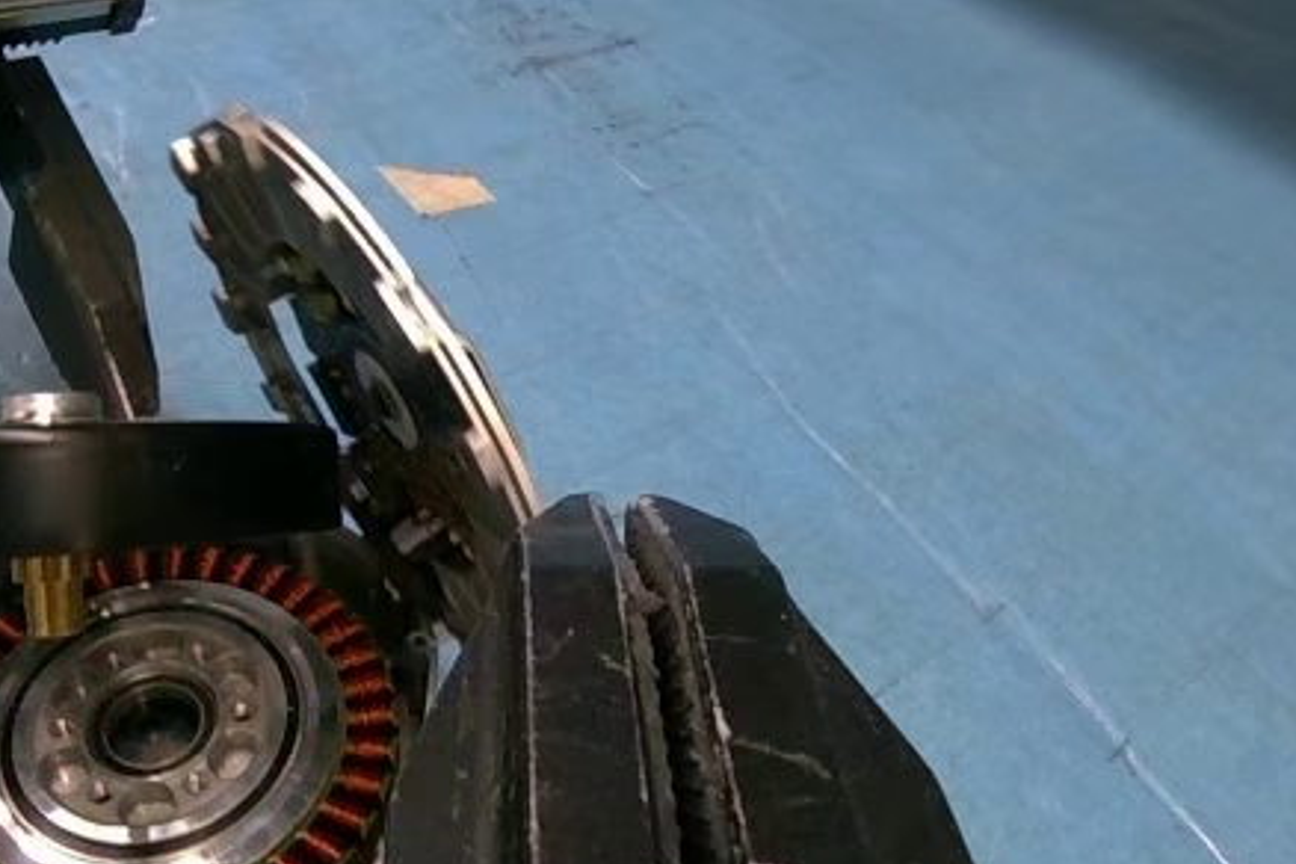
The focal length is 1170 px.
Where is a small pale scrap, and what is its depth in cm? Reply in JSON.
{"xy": [436, 187], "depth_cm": 35.3}
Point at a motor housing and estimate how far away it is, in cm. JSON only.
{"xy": [143, 753], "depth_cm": 18.1}
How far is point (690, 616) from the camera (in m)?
0.08
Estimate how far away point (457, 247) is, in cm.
33.2
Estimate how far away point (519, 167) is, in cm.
36.5
